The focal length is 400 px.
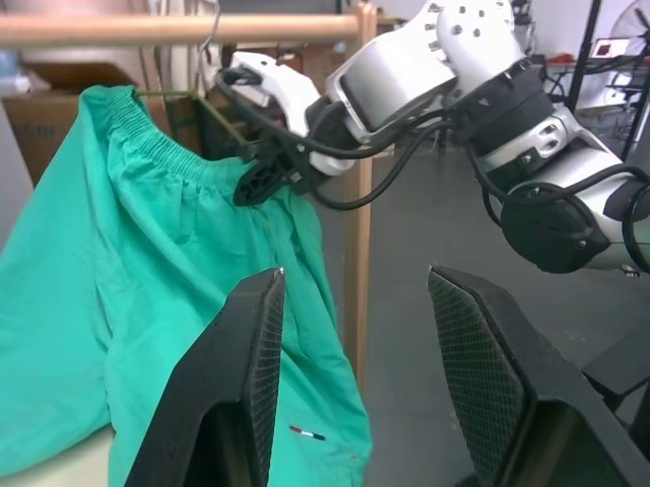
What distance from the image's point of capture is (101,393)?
1.031 feet

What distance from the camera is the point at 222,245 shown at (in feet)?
1.206

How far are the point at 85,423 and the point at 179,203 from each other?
7.43 inches

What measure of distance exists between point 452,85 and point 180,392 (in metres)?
0.252

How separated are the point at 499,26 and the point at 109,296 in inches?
13.75

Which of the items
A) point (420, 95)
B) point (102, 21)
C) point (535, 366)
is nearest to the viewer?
point (535, 366)

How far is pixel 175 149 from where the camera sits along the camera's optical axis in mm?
352

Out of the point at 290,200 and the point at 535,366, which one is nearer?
the point at 535,366

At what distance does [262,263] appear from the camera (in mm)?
367

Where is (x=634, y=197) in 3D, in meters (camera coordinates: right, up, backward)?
(0.194, 0.030, -0.249)

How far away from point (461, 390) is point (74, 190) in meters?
0.361

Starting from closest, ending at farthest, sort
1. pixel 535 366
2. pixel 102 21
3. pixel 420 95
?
pixel 535 366 < pixel 420 95 < pixel 102 21

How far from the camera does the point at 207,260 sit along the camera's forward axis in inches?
14.55

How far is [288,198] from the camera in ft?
1.174

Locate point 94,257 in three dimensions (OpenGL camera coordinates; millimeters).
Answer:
(-195, -10, -337)

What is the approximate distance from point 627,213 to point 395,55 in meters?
0.176

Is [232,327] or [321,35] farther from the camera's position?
[321,35]

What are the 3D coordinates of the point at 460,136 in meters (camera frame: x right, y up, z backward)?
(0.094, 0.076, -0.279)

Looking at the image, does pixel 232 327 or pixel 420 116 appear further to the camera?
pixel 420 116

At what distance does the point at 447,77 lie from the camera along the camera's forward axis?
0.799ft

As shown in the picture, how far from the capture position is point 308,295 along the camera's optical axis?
37.4 centimetres

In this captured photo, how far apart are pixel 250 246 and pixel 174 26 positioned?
0.203 metres

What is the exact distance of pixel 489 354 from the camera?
7.1cm
